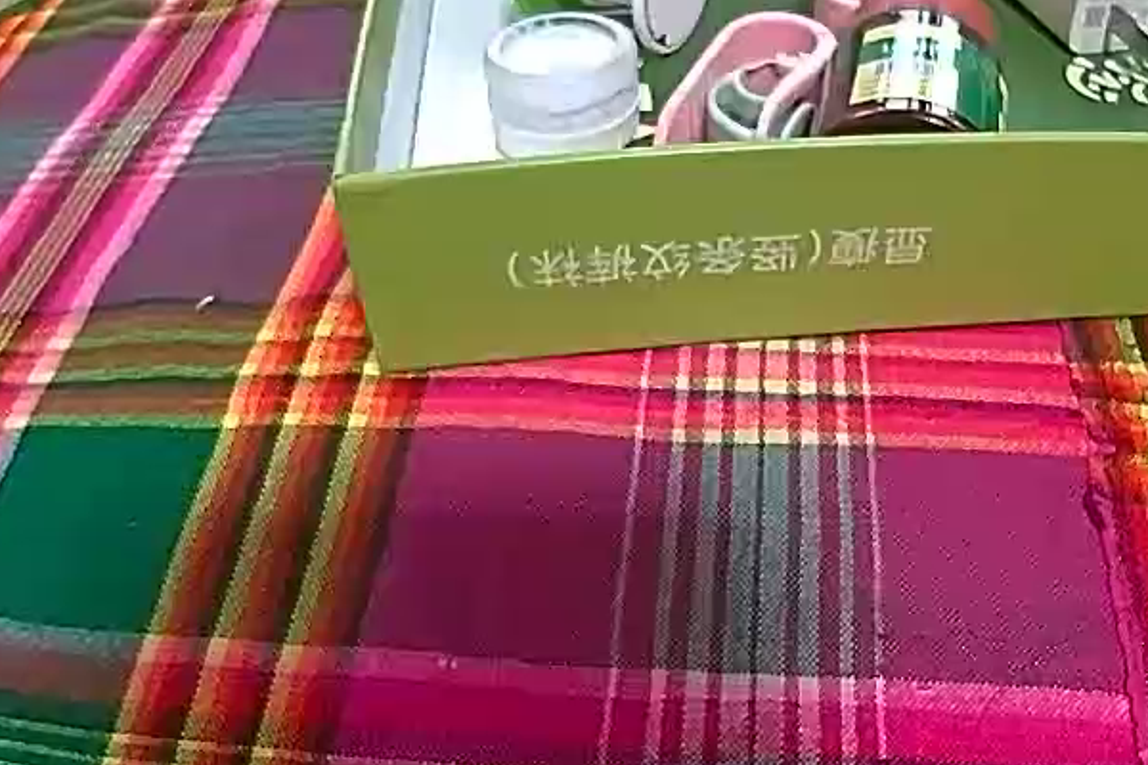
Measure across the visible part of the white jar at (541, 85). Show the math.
Physical size: about 2.6 cm
Endpoints: (487, 90), (639, 78)
Apparent size = sqrt((639 - 487)^2 + (90 - 78)^2) = 152 px
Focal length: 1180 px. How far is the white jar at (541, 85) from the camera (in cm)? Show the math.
Depth = focal length * physical size / apparent size = 1180 * 2.6 / 152 = 20.2 cm
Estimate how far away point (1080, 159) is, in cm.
15.2
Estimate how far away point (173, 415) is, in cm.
16.7
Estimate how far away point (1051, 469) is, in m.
0.159
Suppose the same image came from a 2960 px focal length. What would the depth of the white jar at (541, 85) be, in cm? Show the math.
Depth = focal length * physical size / apparent size = 2960 * 2.6 / 152 = 50.6 cm
